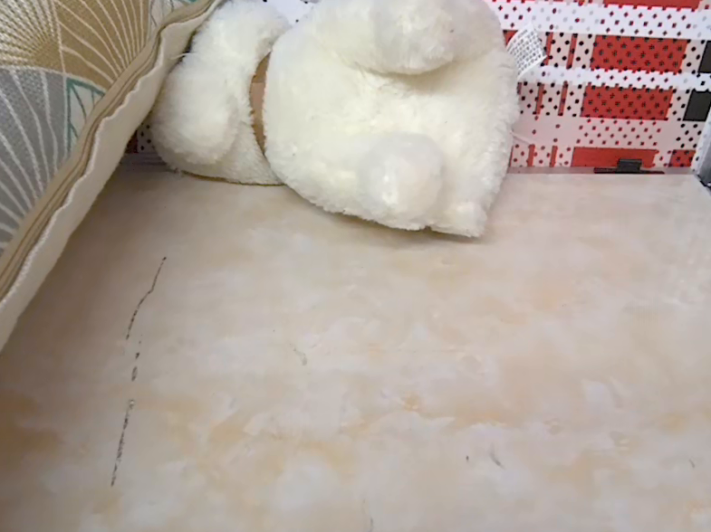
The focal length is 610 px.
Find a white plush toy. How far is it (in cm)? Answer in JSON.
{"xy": [365, 105], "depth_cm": 33.5}
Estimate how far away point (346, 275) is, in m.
0.35
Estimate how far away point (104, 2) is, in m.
0.29
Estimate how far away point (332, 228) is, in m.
0.38
